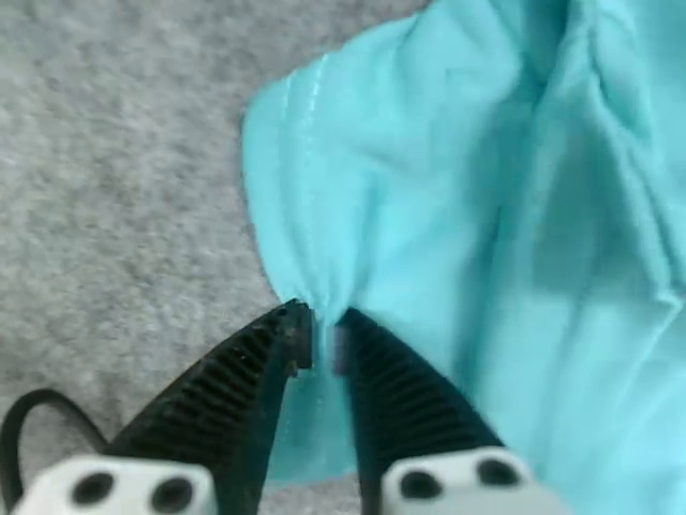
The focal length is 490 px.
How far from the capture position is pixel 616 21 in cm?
8.9

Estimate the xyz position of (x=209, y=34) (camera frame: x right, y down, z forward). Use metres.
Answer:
(-0.023, -0.039, 0.089)

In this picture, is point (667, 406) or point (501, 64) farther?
point (667, 406)

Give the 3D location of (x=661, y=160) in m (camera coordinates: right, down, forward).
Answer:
(0.065, -0.018, 0.098)

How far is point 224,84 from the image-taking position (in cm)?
9.3

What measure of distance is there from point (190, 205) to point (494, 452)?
75 mm

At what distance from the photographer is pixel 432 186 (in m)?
0.105

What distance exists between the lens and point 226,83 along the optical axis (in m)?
0.093

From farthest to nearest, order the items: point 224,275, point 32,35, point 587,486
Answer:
1. point 587,486
2. point 224,275
3. point 32,35

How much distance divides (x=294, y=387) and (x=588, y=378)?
0.249 ft

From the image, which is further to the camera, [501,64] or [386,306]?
[386,306]

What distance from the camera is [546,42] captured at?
0.301 ft

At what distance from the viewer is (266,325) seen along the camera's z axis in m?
0.115

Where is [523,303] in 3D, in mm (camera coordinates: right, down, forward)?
(45, 12, 117)

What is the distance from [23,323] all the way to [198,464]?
6.9cm

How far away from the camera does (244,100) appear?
95 millimetres

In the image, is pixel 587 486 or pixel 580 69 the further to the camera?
pixel 587 486

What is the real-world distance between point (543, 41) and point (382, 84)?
0.031m

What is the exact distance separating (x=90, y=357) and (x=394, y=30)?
0.105 meters

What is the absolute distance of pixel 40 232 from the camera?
0.352 ft

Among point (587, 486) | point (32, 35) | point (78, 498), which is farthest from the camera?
point (587, 486)

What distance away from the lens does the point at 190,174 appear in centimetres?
10.1
